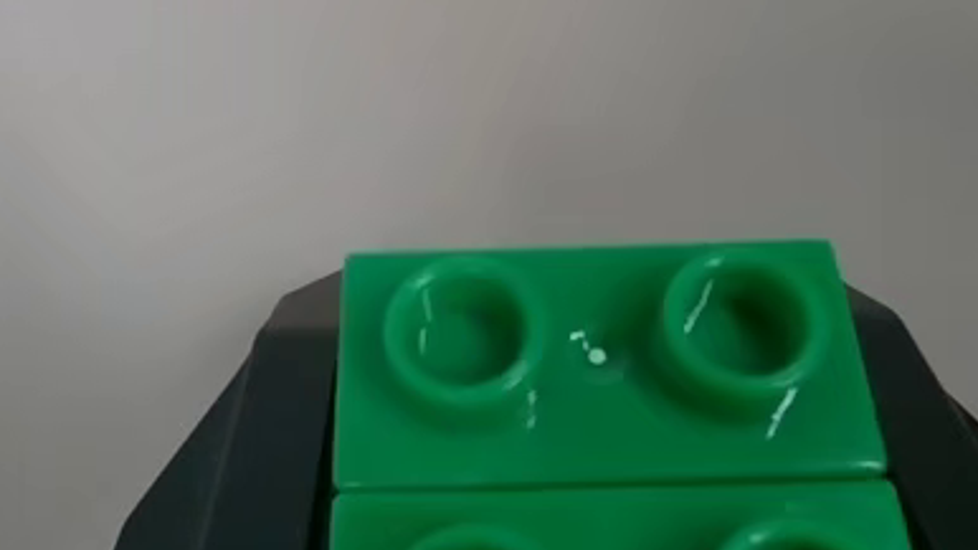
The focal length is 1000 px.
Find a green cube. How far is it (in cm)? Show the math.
Location: (581, 366)
Opposite edges: (340, 374), (859, 358)
Size in the image = sqrt((859 - 340)^2 + (374 - 358)^2) = 519 px
Physical size: about 3.7 cm
Distance = focal length * physical size / size in the image = 1000 * 3.7 / 519 = 7.1 cm
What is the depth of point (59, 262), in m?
0.111
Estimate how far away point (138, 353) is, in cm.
10.4
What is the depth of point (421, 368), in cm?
6.8
